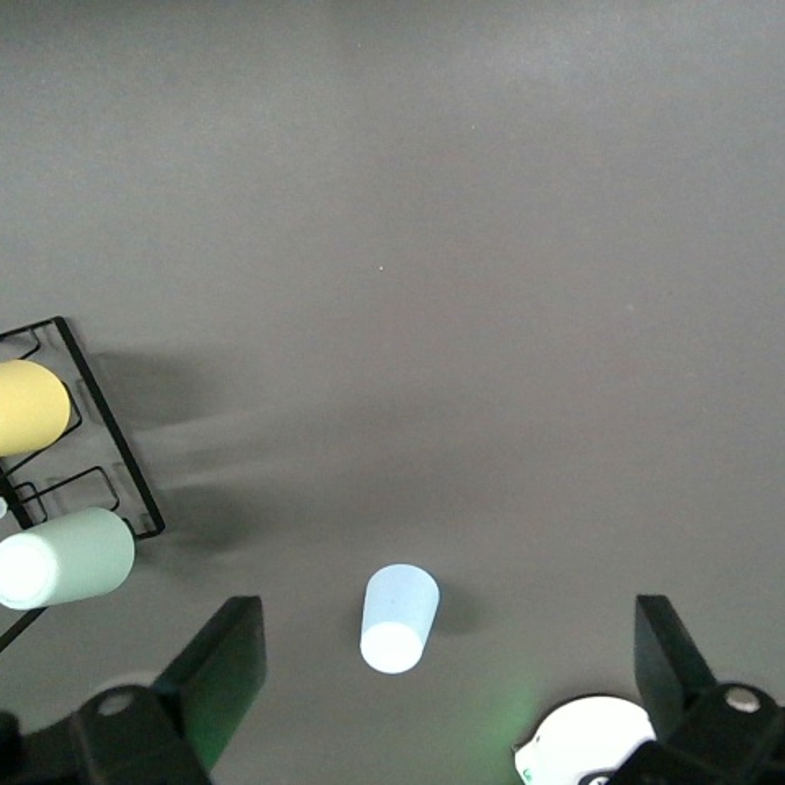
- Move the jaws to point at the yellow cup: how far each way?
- left: 0.327 meters, then up: 0.016 meters
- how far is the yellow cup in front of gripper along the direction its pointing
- 0.299 meters
